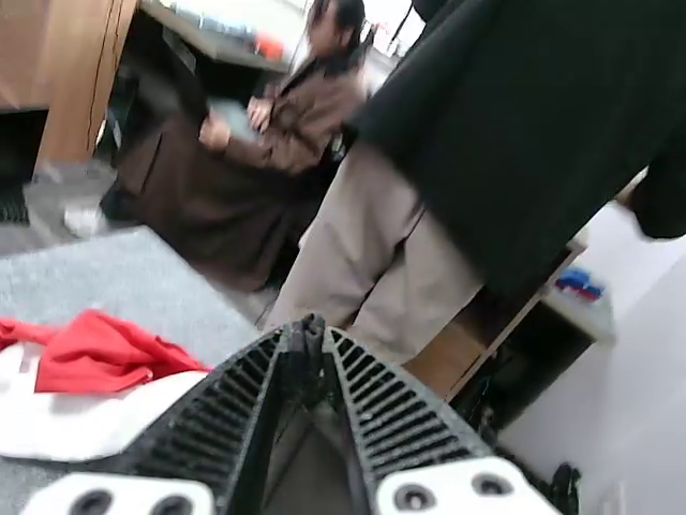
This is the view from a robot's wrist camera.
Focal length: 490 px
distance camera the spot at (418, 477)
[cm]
7.4
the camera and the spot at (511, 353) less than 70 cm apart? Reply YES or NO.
NO.
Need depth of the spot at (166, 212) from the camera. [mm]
1544
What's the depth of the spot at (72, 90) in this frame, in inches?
69.8
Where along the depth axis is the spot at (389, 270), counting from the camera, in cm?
84.8
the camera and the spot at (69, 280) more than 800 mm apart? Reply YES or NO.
NO.
